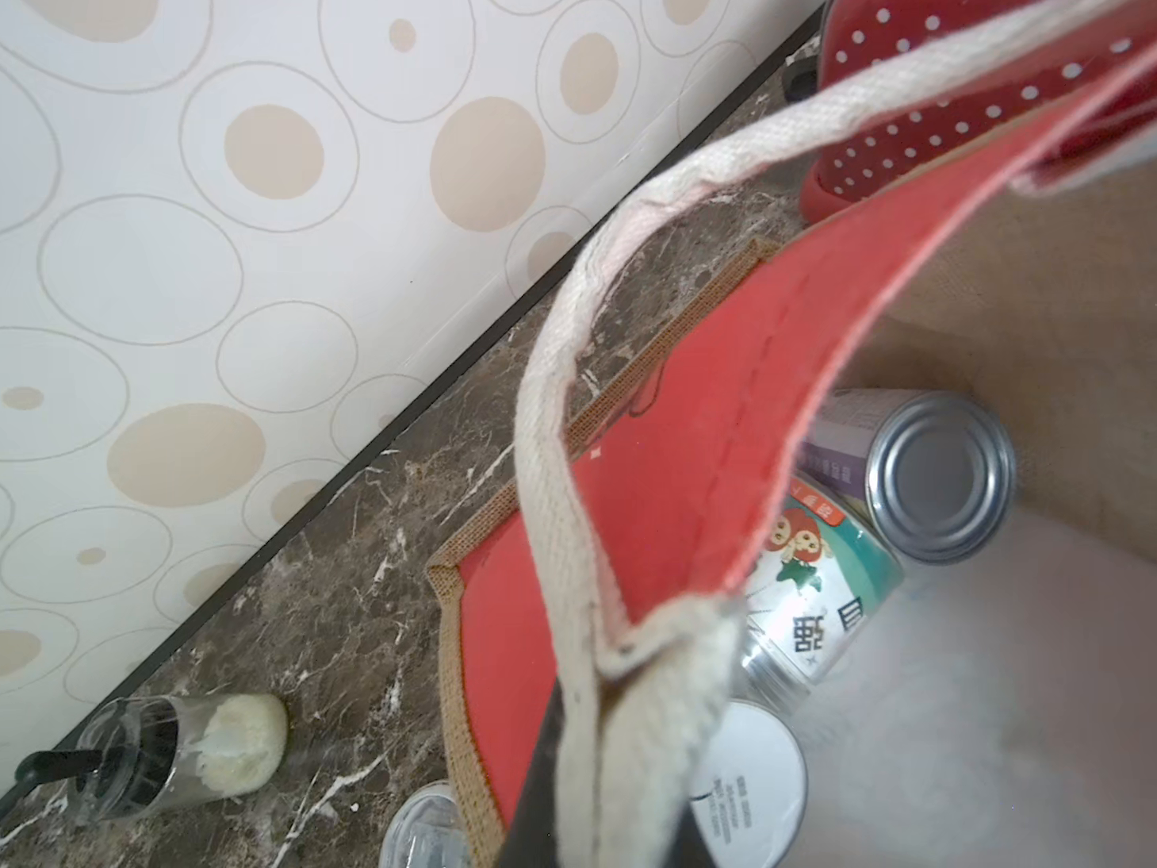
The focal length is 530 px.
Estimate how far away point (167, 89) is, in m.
0.302
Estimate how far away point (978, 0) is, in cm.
23.4
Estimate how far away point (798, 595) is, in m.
0.251
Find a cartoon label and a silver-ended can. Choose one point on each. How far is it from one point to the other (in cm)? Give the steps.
Cartoon label: at (825, 575), depth ≈ 25.1 cm
Silver-ended can: at (910, 453), depth ≈ 25.5 cm
Difference across the image ≈ 6.8 cm
Depth difference = 25.5 − 25.1 = 0.4 cm
Distance = √(difference across the image² + depth difference²) = √(6.8² + 0.4²) = 6.8 cm
